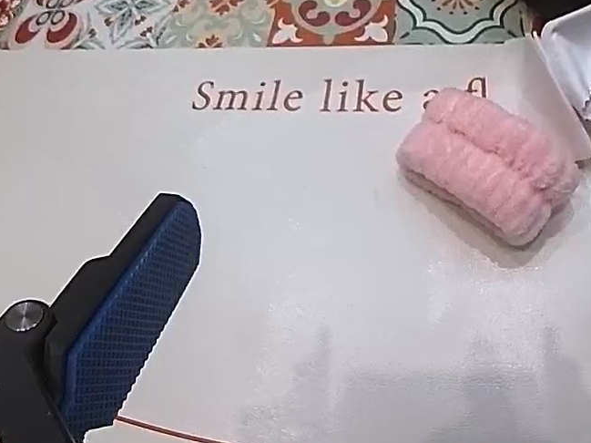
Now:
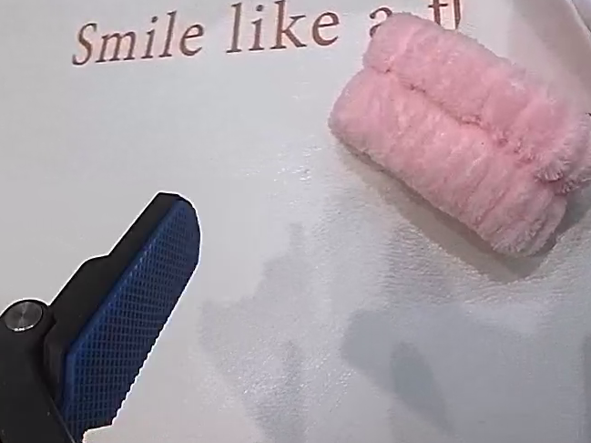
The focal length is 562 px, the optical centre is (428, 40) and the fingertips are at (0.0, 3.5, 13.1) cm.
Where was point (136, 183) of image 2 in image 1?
[244, 193]
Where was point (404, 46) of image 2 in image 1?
[452, 106]
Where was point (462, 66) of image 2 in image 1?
[488, 117]
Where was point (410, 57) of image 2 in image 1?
[455, 112]
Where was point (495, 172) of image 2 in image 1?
[506, 181]
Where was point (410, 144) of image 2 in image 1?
[452, 164]
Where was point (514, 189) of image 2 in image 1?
[518, 192]
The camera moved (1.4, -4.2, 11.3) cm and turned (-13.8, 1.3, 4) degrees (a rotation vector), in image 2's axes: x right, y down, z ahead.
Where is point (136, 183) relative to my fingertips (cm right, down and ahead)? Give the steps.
Same point in image 1: (244, 193)
Lens distortion: large, but it mostly cancels out here
With the camera's turn undone = (244, 193) rotated by (13.8, -1.3, -4) degrees = (243, 67)
Shift in y = 67 - 183 = -116 px
Pixels from centre = 67 - 40 = 27 px
Depth = (focal length * move down - pixels from centre * move ahead) / shift = (562 * (-4.2) - 27 * 11.3) / (-116) = (-2360.4 - 305.1) / (-116) = -2665.5 / (-116) = 23.0 cm
Right of the camera ~ -13.6 cm
Down from the camera ~ 6.6 cm
Offset = (right, down, depth) - fingertips = (-13.6, 6.6, 23.0) - (0.0, 3.5, 13.1) = (-13.6, 3.1, 9.9) cm
Between the fingers? no
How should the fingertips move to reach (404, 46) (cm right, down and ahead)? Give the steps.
Same point in image 1: (452, 106)
Lens distortion: small
With the camera's turn undone = (452, 106) rotated by (13.8, -1.3, -4) degrees = (439, -31)
Shift in y = -31 - 46 = -77 px
Pixels from centre = -31 - 40 = -71 px
Depth = (focal length * move down - pixels from centre * move ahead) / shift = (562 * (-4.2) - (-71) * 11.3) / (-77) = (-2360.4 - (-802.3)) / (-77) = -1558.1 / (-77) = 20.2 cm
Right of the camera = (x - centre x) * depth / focal length = (404 - 428) * 20.2 / 562 = -0.9 cm
Down from the camera = (y - centre y) * depth / focal length = (46 - 40) * 20.2 / 562 = 0.2 cm
Offset = (right, down, depth) - fingertips = (-0.9, 0.2, 20.2) - (0.0, 3.5, 13.1) = (-0.9, -3.3, 7.1) cm
Between the fingers? no
